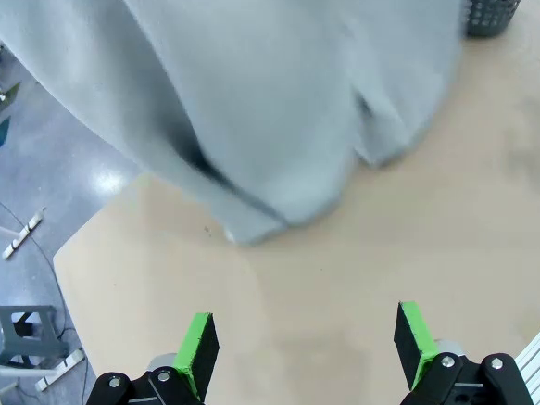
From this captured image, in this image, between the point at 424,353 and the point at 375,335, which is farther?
the point at 375,335

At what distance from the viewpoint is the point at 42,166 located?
1.937 meters

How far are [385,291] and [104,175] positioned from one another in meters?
1.730

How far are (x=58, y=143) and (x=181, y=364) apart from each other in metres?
2.369

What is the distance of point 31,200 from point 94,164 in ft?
2.057

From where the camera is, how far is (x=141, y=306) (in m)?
0.485

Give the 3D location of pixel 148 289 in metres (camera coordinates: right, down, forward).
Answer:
(-0.190, 0.136, 0.490)

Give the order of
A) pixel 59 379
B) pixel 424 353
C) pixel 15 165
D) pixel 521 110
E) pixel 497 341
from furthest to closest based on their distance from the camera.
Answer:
pixel 15 165, pixel 59 379, pixel 521 110, pixel 497 341, pixel 424 353

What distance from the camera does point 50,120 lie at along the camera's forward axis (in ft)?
6.786

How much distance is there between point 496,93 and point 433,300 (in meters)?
0.346

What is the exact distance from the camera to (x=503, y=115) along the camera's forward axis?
42.4 cm

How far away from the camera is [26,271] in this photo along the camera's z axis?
1.703m

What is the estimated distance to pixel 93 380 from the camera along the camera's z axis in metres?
1.379

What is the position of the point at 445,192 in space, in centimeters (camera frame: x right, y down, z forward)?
(24.1, -1.5, 41.8)

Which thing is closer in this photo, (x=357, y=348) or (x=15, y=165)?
(x=357, y=348)

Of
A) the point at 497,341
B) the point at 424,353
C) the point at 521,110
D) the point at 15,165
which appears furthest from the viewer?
the point at 15,165

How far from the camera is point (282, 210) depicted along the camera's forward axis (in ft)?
1.323

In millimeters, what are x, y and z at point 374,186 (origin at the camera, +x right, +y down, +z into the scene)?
(145, -22, 449)

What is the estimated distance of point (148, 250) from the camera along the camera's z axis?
512 millimetres

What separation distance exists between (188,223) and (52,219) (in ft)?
5.706

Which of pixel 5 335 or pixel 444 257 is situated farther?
pixel 5 335

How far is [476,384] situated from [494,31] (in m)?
0.620

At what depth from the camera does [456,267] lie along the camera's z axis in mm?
385
